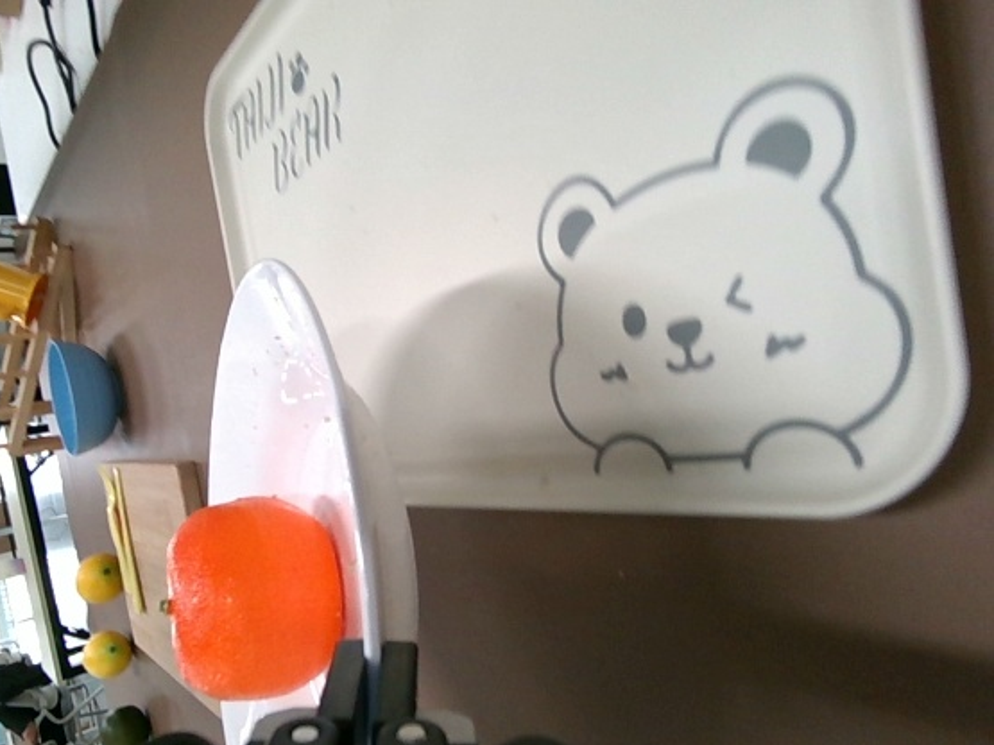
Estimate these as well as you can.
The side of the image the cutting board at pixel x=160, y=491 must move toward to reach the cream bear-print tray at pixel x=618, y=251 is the right.
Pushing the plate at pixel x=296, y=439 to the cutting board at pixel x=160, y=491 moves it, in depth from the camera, farther
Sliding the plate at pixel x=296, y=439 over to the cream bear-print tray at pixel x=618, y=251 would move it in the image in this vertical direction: up.
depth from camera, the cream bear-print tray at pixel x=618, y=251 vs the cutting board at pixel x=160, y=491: closer
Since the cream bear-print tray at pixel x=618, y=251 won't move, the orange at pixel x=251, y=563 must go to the right in the image to meet it.
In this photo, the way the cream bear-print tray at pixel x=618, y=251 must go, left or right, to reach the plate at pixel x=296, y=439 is left.
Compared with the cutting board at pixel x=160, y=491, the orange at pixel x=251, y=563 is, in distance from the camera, closer.
